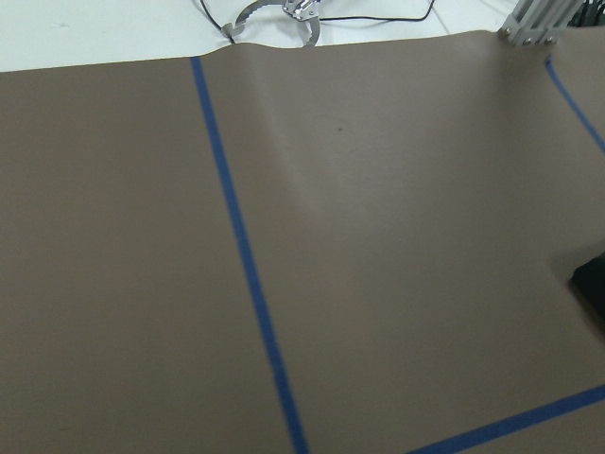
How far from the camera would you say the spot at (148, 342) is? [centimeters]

Approximately 30.0 cm

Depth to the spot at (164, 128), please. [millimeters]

Approximately 385 mm

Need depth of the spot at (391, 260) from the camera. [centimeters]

Approximately 37.1 cm

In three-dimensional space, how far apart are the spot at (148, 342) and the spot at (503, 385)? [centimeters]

Approximately 26.5 cm

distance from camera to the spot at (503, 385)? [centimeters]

Approximately 33.7 cm

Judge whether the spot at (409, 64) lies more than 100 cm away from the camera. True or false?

False

